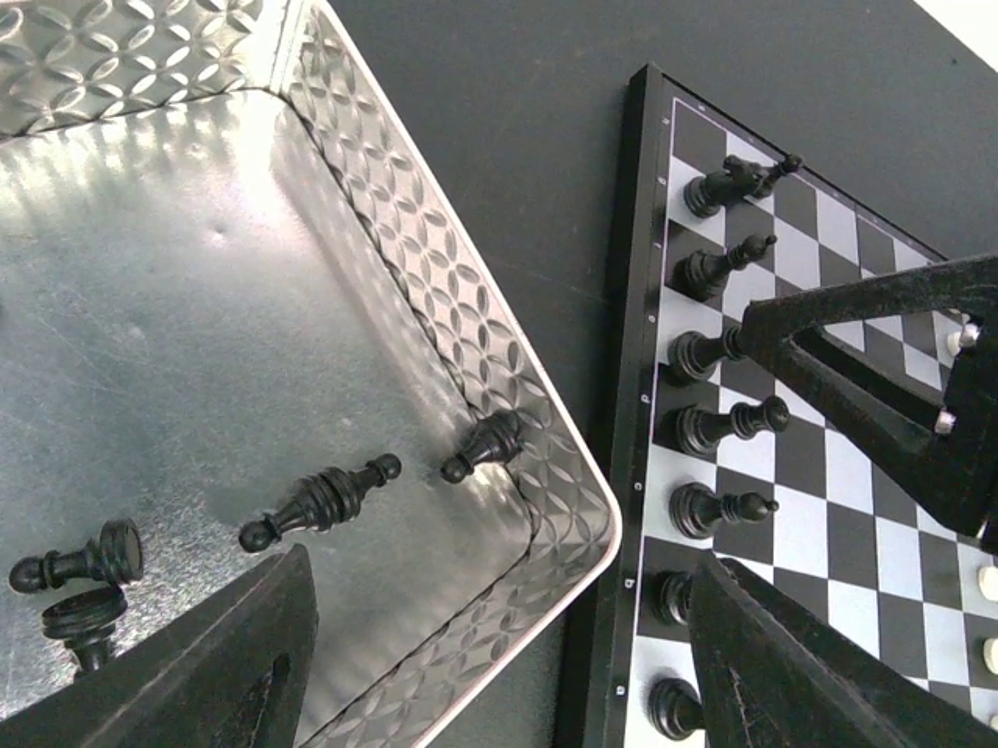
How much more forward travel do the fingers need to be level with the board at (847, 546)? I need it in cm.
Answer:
12.7 cm
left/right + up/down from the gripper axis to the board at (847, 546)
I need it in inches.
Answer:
5.5 in right, 3.9 in down
